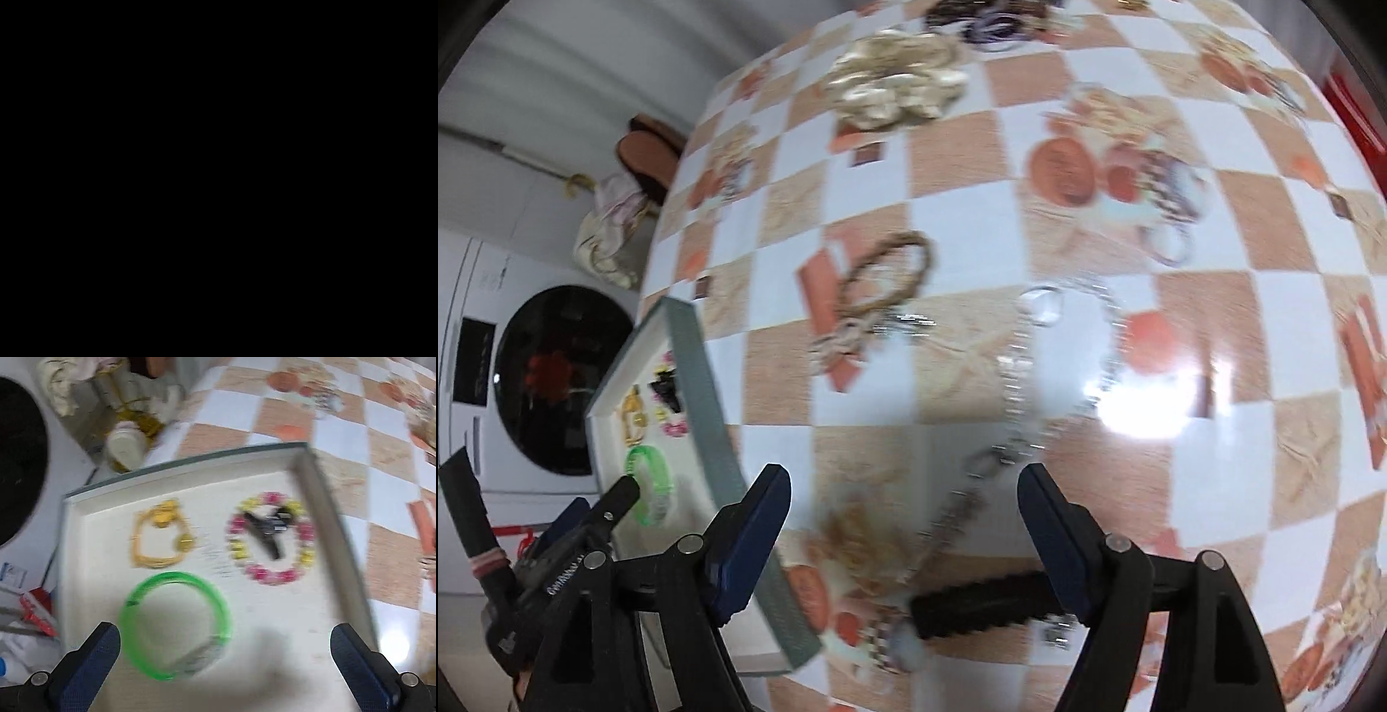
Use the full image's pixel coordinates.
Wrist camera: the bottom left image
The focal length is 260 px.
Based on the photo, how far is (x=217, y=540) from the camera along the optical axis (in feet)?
0.64

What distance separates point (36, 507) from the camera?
700 millimetres

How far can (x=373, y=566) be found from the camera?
0.18 m

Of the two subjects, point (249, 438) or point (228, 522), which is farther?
point (249, 438)

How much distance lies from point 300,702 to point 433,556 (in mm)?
179

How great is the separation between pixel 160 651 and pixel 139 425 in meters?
0.95

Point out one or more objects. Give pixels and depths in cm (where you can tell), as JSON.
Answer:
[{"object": "white tray", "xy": [329, 533], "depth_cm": 17.5}, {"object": "green bangle", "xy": [177, 624]}, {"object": "yellow hair tie", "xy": [160, 537]}]

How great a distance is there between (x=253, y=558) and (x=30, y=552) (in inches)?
33.48

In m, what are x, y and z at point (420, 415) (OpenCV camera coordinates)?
(0.290, -0.179, 0.254)

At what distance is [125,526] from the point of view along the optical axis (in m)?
0.21

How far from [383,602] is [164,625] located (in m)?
0.17

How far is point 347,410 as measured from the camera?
0.844 feet

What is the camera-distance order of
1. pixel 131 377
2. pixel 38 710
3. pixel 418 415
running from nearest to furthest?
pixel 38 710 < pixel 418 415 < pixel 131 377

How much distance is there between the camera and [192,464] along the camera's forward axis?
19.7 centimetres

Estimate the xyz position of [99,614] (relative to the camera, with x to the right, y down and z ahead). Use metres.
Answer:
(-0.096, 0.063, 0.182)

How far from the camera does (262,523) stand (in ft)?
0.61

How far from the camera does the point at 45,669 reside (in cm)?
60.7

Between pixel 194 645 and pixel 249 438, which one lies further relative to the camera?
pixel 249 438
